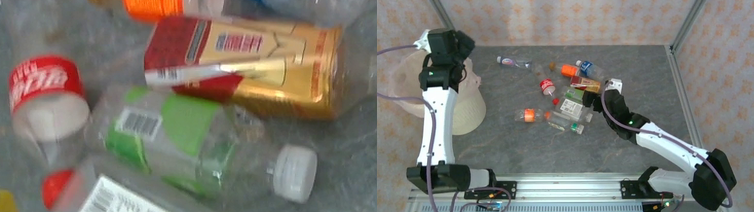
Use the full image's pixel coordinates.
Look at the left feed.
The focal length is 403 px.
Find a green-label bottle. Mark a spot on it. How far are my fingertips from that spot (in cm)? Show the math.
Where the fingertips would meet: pixel (216, 208), depth ≈ 9.3 cm
Green-label bottle: pixel (191, 143), depth ≈ 25.3 cm
Ahead = object depth − fingertip depth = 25.3 − 9.3 = 16.0 cm
Right of the fingertips ≈ -1.5 cm
Down from the fingertips ≈ 1.9 cm
Straight-line distance = √(ahead² + right² + down²) = √(16.0² + (-1.5)² + 1.9²) = 16.2 cm
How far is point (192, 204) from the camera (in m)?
0.24
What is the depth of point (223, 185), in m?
0.24
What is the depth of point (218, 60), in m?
0.27
